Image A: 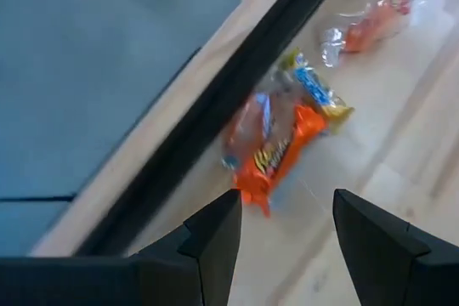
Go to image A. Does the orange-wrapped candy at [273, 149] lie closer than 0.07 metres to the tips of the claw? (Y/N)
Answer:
Y
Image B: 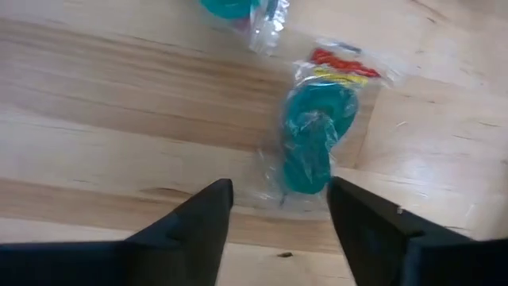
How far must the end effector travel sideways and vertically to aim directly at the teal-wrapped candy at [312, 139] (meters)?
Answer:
0.010 metres to the right / 0.022 metres up
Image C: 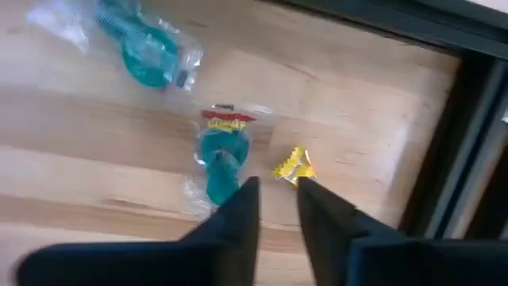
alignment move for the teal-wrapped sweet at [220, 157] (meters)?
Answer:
0.030 metres to the left / 0.006 metres up
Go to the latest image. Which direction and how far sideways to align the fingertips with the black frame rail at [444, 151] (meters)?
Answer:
0.101 metres to the right
